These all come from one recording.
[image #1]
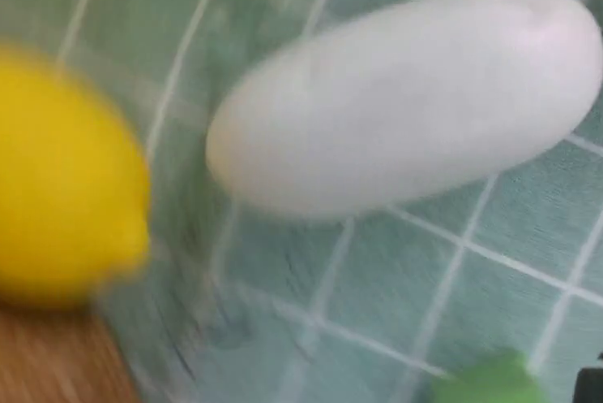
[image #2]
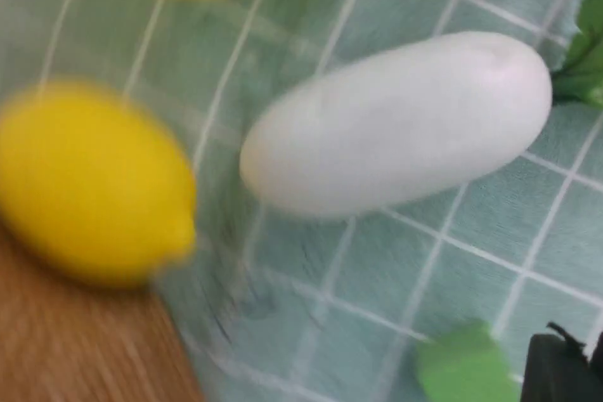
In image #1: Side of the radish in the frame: right.
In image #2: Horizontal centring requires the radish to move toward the left.
